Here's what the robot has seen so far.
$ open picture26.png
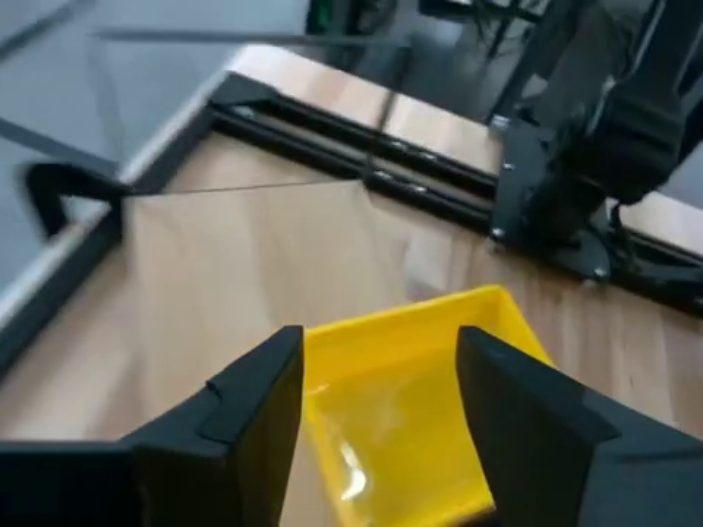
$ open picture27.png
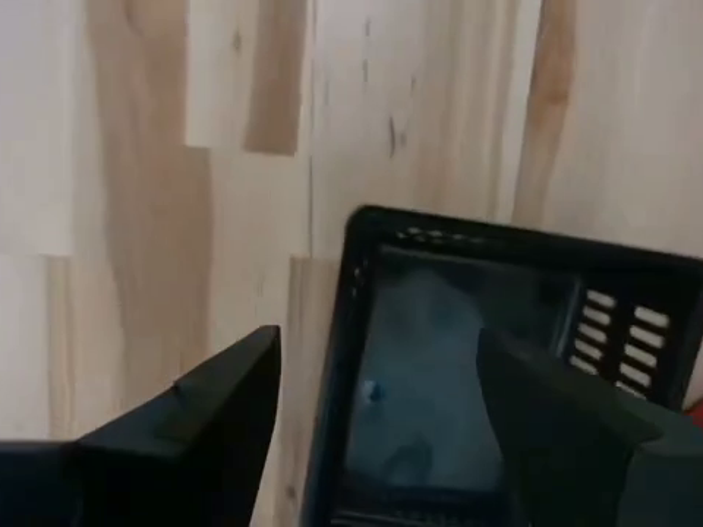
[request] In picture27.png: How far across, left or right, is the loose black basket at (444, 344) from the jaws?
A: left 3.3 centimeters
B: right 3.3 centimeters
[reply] B
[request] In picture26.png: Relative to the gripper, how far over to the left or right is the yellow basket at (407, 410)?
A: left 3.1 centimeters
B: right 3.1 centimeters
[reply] B
